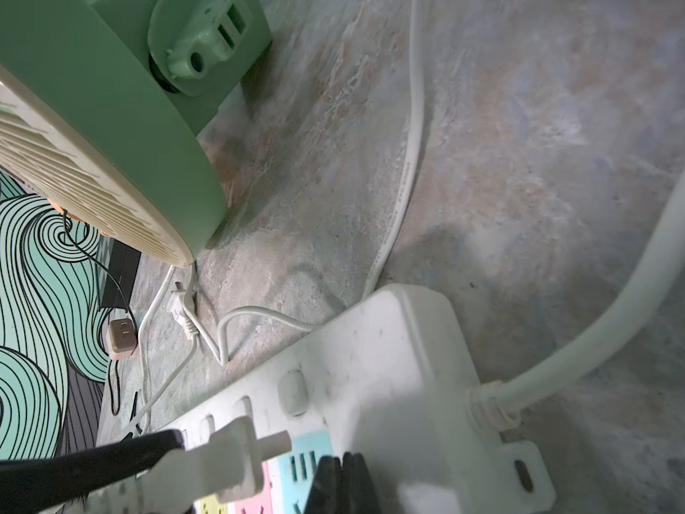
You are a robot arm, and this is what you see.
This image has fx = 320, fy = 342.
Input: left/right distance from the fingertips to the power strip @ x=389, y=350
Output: Right: 1.4cm.
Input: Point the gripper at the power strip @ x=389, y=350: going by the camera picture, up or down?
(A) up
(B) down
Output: A
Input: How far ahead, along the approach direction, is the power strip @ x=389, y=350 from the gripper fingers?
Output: 0.9cm.
